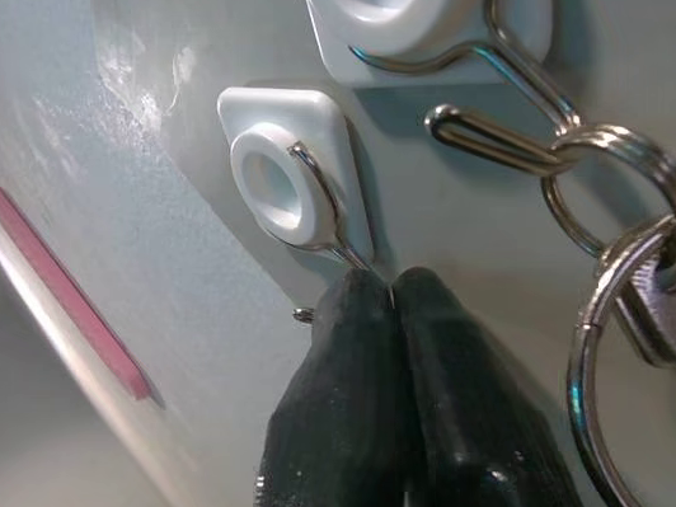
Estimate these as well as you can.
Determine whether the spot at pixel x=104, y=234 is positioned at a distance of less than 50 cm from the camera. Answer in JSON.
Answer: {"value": true}
